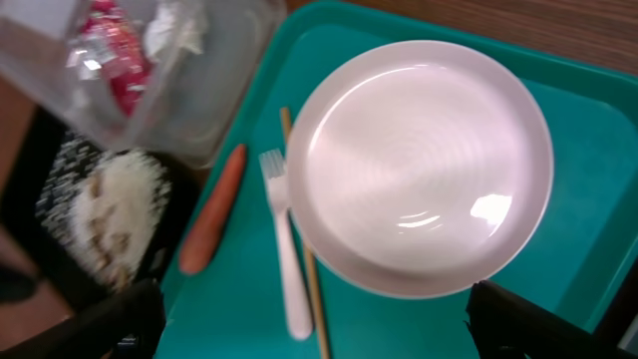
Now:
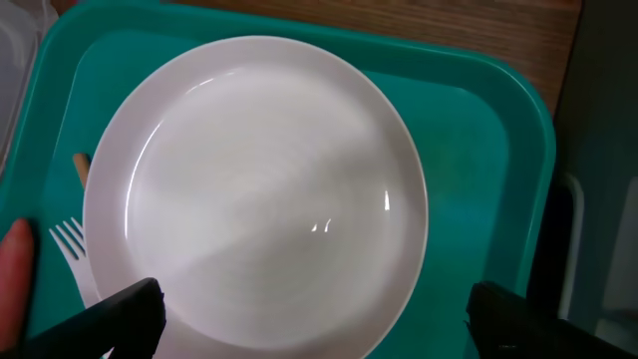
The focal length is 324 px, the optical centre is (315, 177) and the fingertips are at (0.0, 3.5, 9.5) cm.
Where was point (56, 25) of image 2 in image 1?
[290, 17]
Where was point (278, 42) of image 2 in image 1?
[454, 47]
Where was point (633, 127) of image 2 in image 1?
out of view
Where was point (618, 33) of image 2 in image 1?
out of view
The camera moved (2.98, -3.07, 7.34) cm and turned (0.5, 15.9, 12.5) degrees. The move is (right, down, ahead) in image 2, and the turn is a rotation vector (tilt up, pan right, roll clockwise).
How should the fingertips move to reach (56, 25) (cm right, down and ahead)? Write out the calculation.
Same point in image 1: (290, 17)
Lens distortion: small
With the camera's turn undone = (290, 17) rotated by (-0.5, -15.9, -12.5) degrees = (158, 28)
Disparity in x = 158 - 56 = 102 px
Pixels from centre = 158 - 315 = -157 px
Depth = (focal length · move right - pixels from centre · move ahead) / disparity = (324 · 2.98 - (-157) · 7.34) / 102 = (965.52 - (-1152.38)) / 102 = 2117.9 / 102 = 20.8 cm
Right of the camera ≈ -16.9 cm
Down from the camera ≈ -9.9 cm
From the fingertips = (right, down, depth) - fingertips = (-16.9, -9.9, 20.8) - (0.0, 3.5, 9.5) = (-16.9, -13.4, 11.3) cm
Between the fingers? no
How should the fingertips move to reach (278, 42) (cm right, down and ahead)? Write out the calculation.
Same point in image 1: (454, 47)
Lens distortion: small
With the camera's turn undone = (454, 47) rotated by (-0.5, -15.9, -12.5) degrees = (329, 42)
Disparity in x = 329 - 278 = 51 px
Pixels from centre = 329 - 315 = 14 px
Depth = (focal length · move right - pixels from centre · move ahead) / disparity = (324 · 2.98 - 14 · 7.34) / 51 = (965.52 - 102.76) / 51 = 862.76 / 51 = 16.9 cm
Right of the camera = (x - centre x) · depth / focal length = (278 - 315) · 16.9 / 324 = -1.9 cm
Down from the camera = (y - centre y) · depth / focal length = (42 - 177) · 16.9 / 324 = -7.0 cm
From the fingertips = (right, down, depth) - fingertips = (-1.9, -7.0, 16.9) - (0.0, 3.5, 9.5) = (-1.9, -10.5, 7.4) cm
Between the fingers? no
